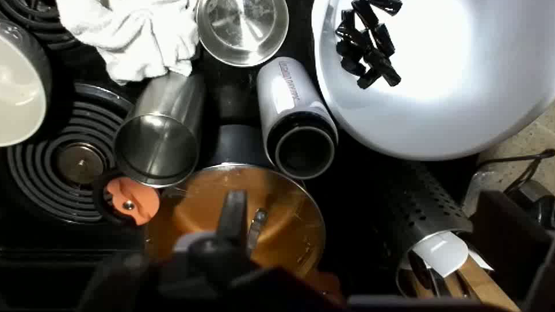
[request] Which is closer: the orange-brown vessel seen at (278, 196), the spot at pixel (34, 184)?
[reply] orange-brown vessel seen at (278, 196)
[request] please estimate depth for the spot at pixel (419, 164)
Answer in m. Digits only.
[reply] 0.619
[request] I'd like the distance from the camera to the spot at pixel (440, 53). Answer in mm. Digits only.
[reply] 564
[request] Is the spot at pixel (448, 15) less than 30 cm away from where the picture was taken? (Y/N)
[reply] N.
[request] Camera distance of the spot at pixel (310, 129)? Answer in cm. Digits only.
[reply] 37.7
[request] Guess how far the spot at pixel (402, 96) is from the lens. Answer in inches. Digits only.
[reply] 22.8
